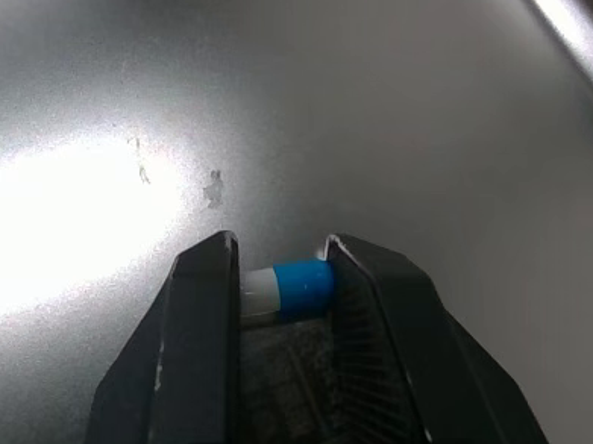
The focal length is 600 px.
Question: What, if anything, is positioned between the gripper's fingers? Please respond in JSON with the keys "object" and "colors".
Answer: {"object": "capsule", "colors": ["blue", "white"]}

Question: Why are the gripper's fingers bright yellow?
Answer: They are not yellow; they are black.

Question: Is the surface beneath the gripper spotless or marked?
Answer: The surface is marked with a few small scuffs or smudges.

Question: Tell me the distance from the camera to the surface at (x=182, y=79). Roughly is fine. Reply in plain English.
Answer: Roughly 12cm from the viewpoint.

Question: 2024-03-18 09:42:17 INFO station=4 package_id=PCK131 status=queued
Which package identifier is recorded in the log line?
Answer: PCK131

